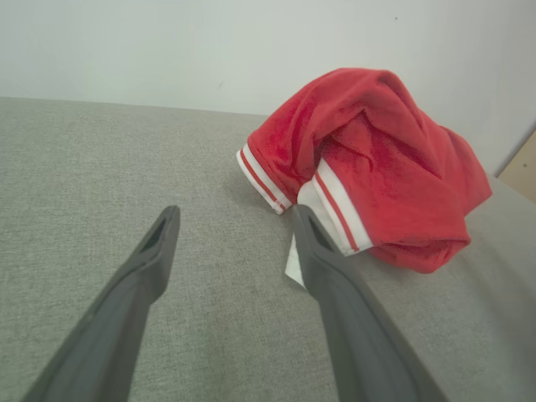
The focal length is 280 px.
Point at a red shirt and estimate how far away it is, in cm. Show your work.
Position in the image: (382, 159)
Edges: (289, 99), (454, 254)
Apparent span = √((454 - 289)² + (254 - 99)²) = 226 px
True span ≈ 16.4 cm
Distance from the camera = focal length · true span / apparent span = 280 · 16.4 / 226 = 20.3 cm
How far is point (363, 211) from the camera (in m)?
0.186
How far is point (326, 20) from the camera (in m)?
0.566
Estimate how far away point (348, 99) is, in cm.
17.4
